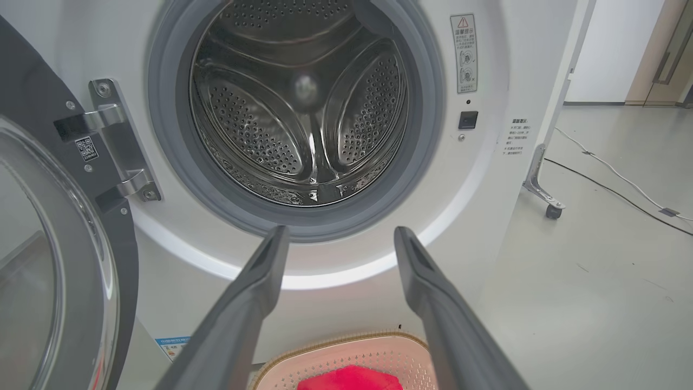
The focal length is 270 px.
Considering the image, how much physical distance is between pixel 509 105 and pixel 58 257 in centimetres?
42.8

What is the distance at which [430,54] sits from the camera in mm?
262

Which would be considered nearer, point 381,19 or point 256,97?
point 381,19

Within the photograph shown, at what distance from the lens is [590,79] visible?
7.779 ft

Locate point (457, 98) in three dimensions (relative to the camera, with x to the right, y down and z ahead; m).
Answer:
(0.124, -0.103, 0.291)

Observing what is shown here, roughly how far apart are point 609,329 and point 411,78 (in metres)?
0.700

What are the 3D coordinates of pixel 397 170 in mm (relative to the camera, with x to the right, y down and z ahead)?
(66, -26, 335)

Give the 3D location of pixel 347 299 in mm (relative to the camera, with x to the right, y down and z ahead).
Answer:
(3, 163, 403)

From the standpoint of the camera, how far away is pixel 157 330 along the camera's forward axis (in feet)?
1.285

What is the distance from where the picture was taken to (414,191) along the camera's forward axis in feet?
1.136

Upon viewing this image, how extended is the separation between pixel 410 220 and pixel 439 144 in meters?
0.112

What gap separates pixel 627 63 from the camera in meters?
2.265

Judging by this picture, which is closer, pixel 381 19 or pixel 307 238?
pixel 381 19

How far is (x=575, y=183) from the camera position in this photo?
1127mm

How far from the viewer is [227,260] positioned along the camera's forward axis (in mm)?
364

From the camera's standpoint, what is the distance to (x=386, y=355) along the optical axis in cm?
40.5

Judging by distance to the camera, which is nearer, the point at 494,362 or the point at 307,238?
the point at 494,362

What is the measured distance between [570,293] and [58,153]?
93.2 centimetres

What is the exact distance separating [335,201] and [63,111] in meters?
0.290

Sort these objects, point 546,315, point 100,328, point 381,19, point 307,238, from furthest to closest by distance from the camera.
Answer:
point 546,315
point 307,238
point 381,19
point 100,328

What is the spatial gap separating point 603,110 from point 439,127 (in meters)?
3.078

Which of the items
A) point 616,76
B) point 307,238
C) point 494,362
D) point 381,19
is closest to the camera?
point 494,362

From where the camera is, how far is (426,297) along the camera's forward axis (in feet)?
0.210
